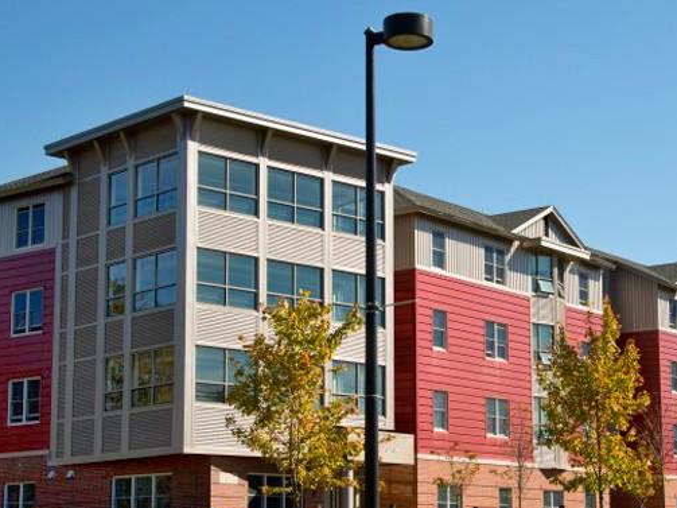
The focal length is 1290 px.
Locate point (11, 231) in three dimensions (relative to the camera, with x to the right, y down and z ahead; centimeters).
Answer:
(-1148, -76, 4718)

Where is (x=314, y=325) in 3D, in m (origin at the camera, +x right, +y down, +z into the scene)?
(-0.45, 1.34, 24.32)

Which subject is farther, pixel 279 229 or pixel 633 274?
pixel 633 274

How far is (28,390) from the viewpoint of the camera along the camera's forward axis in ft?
148

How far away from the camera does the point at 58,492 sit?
4308cm

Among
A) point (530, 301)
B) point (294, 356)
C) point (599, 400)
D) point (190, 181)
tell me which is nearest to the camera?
point (294, 356)

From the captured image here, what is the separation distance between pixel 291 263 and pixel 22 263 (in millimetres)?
10378

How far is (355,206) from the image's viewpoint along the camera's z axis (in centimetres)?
4406

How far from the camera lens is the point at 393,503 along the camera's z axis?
4445 centimetres

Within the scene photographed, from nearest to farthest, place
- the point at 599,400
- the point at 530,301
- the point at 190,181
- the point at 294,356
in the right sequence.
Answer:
the point at 294,356
the point at 599,400
the point at 190,181
the point at 530,301

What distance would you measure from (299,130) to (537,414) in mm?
16319

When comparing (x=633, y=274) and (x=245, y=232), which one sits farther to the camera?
(x=633, y=274)

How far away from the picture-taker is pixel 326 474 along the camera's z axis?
24.4m

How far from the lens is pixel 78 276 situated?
44.0 meters

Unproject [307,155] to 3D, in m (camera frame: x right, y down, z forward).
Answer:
(-1.00, -3.23, 43.29)

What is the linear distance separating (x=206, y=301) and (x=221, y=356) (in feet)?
5.78

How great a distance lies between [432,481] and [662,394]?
53.8 ft

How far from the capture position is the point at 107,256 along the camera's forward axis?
141 ft

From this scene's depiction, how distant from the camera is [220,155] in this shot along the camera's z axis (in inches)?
1627

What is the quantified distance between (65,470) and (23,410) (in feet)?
10.5

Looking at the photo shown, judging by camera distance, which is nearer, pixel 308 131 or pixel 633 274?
pixel 308 131

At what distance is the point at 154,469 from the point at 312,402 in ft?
57.5

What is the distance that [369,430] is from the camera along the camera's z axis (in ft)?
63.9
